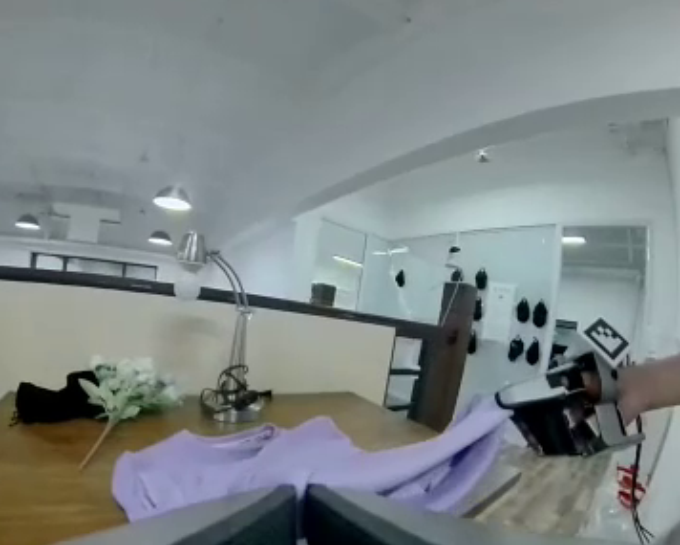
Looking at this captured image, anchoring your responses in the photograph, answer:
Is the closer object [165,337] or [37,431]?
[37,431]

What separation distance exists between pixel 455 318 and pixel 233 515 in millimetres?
1639

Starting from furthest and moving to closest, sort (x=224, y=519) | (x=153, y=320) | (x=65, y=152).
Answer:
(x=65, y=152) → (x=153, y=320) → (x=224, y=519)

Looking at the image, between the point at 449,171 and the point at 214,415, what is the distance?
4001mm

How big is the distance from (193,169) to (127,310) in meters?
4.216

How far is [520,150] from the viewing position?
308.7 centimetres

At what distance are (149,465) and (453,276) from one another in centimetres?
390.4

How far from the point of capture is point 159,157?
3767mm

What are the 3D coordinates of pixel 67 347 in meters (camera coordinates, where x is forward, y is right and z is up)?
(0.459, -0.603, -0.133)

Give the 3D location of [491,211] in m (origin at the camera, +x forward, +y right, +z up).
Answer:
(3.485, 1.846, 0.796)

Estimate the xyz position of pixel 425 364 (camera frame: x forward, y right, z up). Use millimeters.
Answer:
(1388, 437, -444)

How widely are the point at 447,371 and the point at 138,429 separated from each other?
149.0cm

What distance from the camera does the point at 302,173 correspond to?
305.2 centimetres

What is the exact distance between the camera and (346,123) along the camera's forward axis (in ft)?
8.562

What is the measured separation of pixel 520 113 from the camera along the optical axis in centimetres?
138.9

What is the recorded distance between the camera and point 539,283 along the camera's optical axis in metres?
2.927

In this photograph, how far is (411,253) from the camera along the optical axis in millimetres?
4418

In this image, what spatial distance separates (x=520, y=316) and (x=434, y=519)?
3534mm

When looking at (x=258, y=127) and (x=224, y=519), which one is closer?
(x=224, y=519)

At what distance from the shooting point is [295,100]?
3.200 m

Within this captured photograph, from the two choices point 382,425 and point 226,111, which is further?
point 226,111

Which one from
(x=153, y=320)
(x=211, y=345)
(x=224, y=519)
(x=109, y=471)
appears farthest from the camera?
(x=211, y=345)

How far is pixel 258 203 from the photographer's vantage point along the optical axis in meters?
3.703
